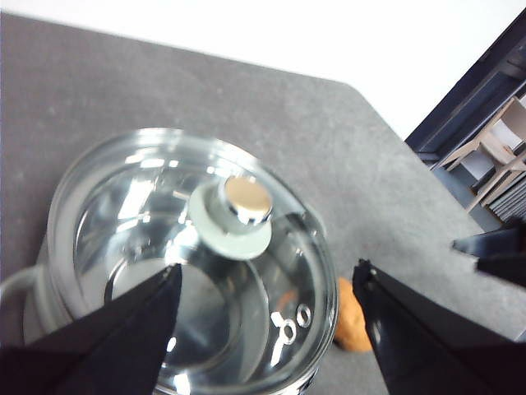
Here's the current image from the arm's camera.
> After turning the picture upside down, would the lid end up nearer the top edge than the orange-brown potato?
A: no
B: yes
A
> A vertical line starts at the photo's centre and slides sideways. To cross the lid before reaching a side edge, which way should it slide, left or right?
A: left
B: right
A
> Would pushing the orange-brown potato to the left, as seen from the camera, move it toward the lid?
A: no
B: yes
B
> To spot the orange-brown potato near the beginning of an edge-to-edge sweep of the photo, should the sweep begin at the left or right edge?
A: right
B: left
A
